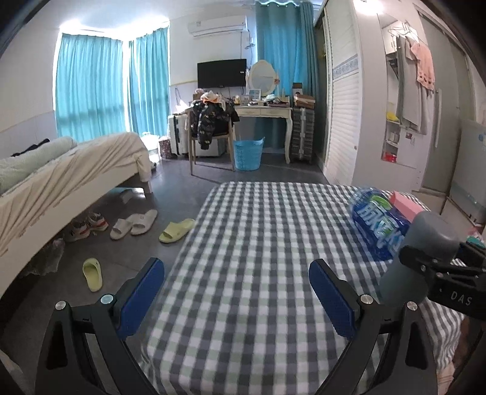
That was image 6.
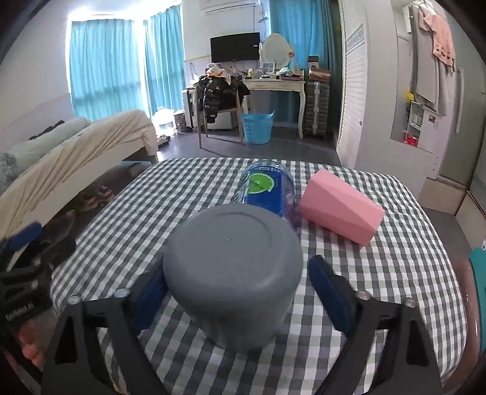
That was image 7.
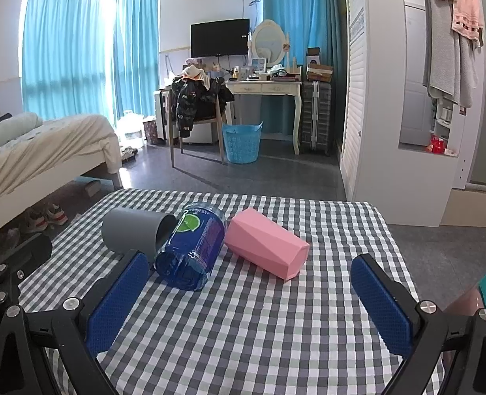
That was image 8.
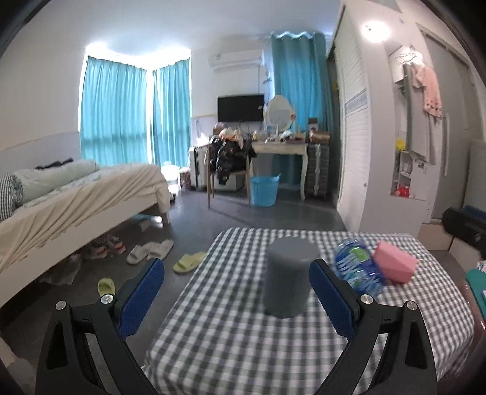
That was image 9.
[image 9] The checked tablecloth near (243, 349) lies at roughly 18 cm from the camera.
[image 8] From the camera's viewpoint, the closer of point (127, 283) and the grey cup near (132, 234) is point (127, 283).
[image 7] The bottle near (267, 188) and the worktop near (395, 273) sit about 18 cm from each other.
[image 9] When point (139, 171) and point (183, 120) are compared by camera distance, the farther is point (183, 120).
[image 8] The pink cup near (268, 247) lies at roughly 28 cm from the camera.
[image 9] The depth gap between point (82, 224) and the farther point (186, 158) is 237 cm.
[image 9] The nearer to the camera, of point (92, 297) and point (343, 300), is point (343, 300).
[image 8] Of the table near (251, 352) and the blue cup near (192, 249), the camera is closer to the table.
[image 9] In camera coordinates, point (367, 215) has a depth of 106 cm.
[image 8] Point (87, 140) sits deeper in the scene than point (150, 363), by 117 cm.
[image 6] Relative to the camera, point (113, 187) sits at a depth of 111 cm.
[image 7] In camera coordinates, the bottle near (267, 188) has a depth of 18 cm.
